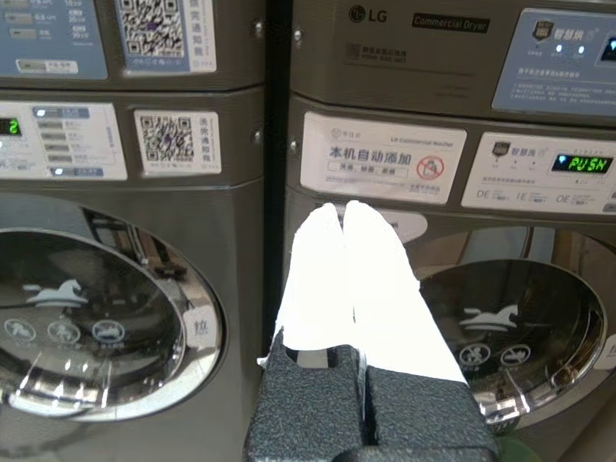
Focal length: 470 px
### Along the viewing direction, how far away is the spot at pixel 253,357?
88.4 centimeters

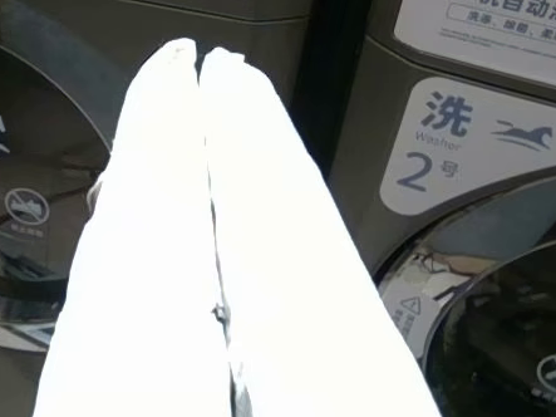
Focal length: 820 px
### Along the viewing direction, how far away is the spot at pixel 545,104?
67.6 centimeters

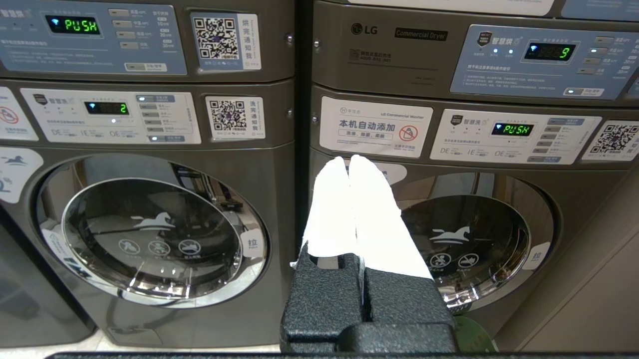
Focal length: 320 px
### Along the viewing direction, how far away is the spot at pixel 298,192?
76.4 centimeters

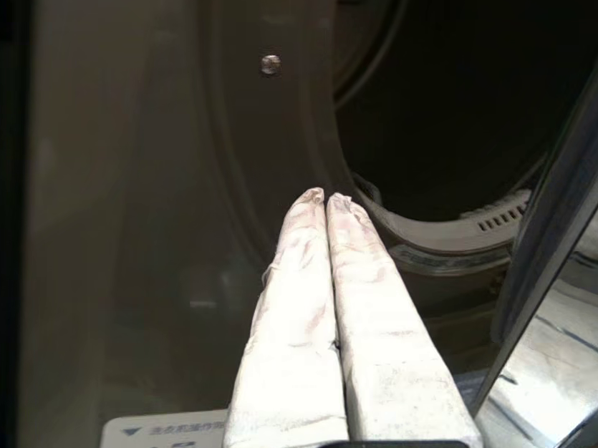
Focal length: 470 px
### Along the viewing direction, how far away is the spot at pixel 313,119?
27.7 centimeters

